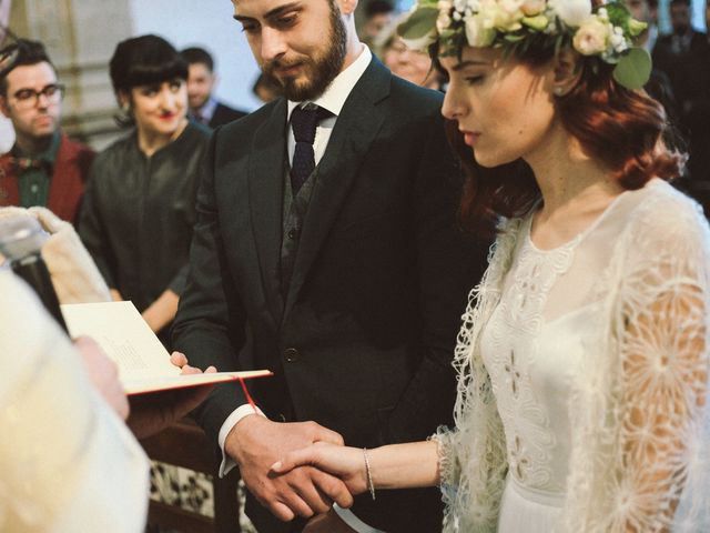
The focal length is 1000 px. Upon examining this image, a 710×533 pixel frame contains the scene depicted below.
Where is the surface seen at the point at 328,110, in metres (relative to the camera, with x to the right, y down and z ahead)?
(-0.06, -0.36, 2.30)

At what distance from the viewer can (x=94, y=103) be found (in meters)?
6.57

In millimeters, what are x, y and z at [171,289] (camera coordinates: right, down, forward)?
(-693, 86, 3768)

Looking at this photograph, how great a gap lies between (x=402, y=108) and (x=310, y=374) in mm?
640

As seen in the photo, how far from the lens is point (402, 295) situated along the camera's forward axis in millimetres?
2211

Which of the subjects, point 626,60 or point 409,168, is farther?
point 409,168

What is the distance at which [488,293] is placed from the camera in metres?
1.97

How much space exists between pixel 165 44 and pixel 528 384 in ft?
8.79

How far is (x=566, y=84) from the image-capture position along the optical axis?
1.75 m

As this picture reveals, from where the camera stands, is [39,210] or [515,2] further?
[39,210]

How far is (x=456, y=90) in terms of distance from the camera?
184cm

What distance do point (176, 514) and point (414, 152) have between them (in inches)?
66.7

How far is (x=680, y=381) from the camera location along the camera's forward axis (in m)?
1.55

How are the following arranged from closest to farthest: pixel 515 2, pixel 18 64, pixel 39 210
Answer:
pixel 515 2 < pixel 39 210 < pixel 18 64

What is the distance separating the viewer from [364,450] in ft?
6.89

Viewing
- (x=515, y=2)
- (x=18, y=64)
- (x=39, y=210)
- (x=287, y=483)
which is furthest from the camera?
(x=18, y=64)

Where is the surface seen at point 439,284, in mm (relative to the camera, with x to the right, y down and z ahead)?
(182, 39, 2137)

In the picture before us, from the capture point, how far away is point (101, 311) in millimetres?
1953

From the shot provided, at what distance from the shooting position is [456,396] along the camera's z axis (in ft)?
7.04

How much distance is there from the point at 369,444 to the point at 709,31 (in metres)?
4.15

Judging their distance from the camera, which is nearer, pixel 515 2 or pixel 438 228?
pixel 515 2

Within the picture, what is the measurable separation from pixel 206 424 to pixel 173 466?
1.29 meters

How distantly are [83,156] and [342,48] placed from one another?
2.32 metres
